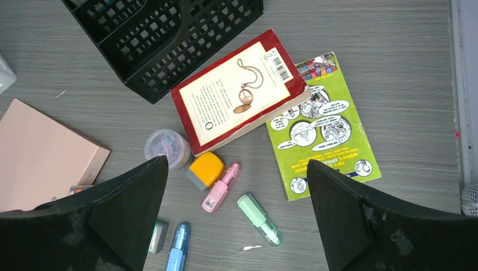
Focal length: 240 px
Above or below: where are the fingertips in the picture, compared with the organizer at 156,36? Below.
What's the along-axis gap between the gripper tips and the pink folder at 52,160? Roughly 0.151 m.
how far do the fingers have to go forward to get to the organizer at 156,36 Roughly 0.334 m.
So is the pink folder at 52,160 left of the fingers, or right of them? Left.
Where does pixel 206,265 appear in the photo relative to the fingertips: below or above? Below.
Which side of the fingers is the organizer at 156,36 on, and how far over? Left by 0.149 m.
